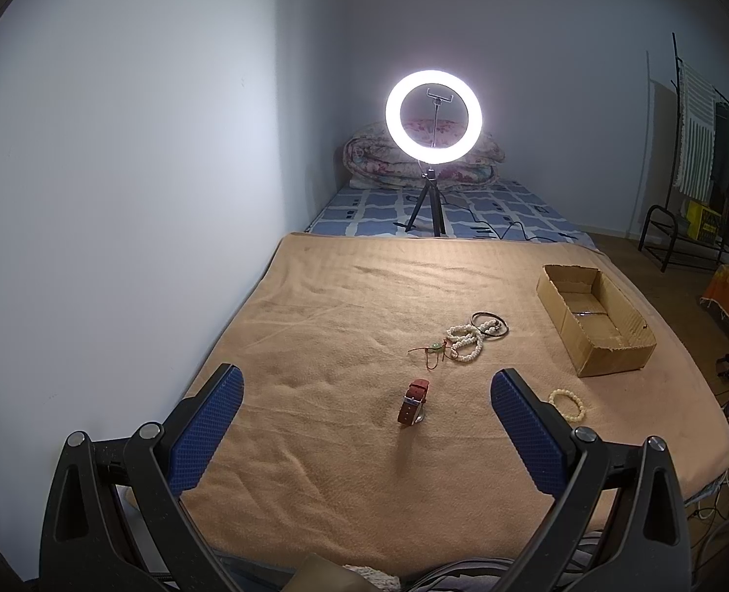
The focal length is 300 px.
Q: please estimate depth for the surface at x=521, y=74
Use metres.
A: 1.256 m.
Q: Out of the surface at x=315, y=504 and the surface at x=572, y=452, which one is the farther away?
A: The surface at x=315, y=504.
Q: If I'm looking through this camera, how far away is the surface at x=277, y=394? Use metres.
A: 0.395 m.
